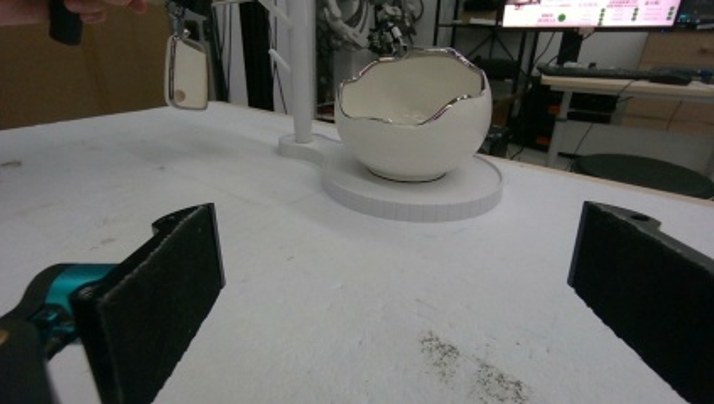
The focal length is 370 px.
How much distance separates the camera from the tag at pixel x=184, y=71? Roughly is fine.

351 millimeters

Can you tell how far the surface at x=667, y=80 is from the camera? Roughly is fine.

1160 millimeters

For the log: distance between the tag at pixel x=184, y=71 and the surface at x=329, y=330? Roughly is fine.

297 millimeters

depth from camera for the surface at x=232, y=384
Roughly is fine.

150 millimeters

